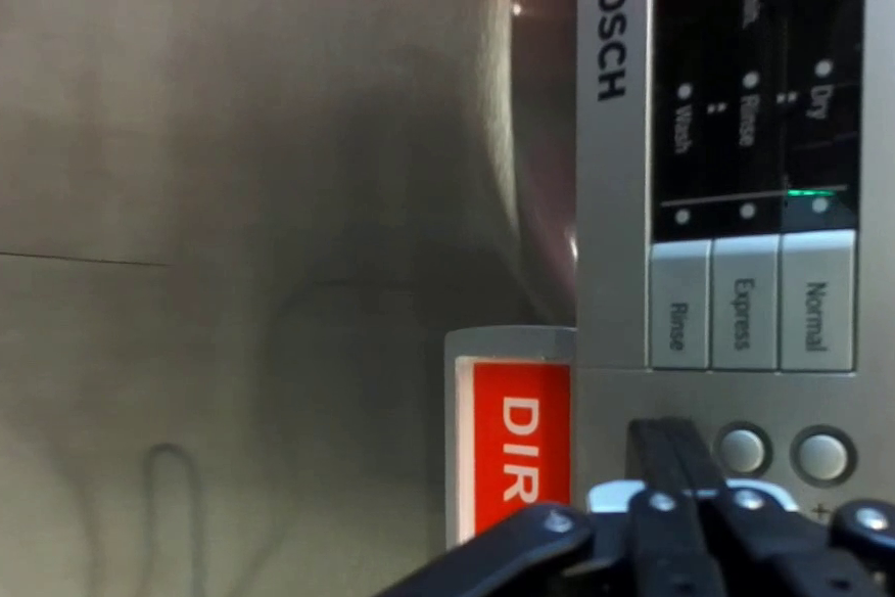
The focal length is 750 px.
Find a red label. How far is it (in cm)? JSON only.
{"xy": [519, 432], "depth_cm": 22.5}
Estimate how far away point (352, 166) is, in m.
0.297
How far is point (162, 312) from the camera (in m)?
0.394
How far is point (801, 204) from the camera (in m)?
0.167
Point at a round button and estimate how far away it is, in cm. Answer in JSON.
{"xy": [823, 453], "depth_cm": 16.5}
